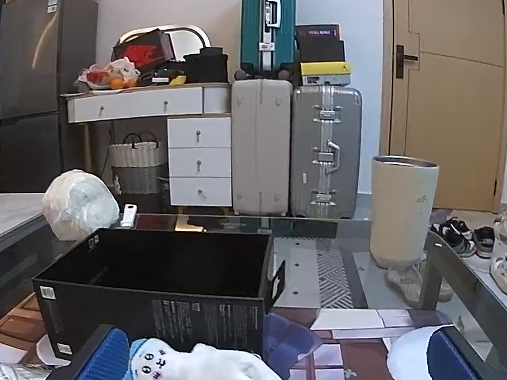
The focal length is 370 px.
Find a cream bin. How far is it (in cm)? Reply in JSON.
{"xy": [401, 209], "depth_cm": 40.6}
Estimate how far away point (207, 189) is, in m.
1.889
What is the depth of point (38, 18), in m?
1.519
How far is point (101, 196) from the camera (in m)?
0.533
